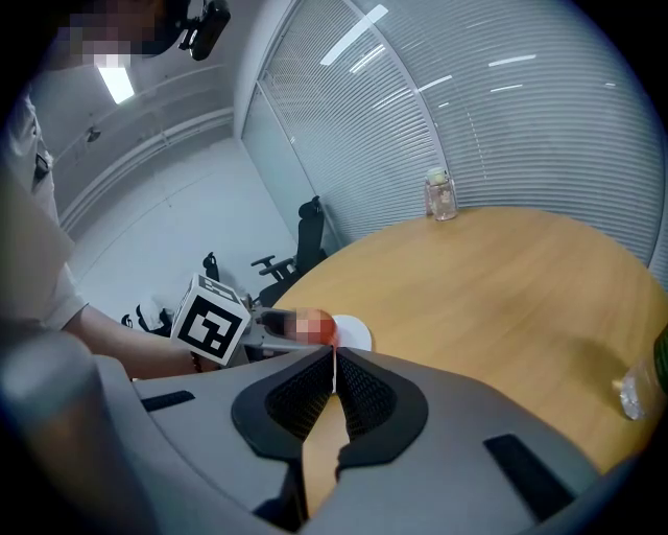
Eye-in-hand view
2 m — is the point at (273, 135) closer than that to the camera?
yep
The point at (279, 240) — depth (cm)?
about 219.6 cm
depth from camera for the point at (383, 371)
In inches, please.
about 2.6 in
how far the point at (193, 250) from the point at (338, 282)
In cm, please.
about 224.4 cm
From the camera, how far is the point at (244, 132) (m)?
about 1.489 m
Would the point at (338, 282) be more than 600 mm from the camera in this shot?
nope
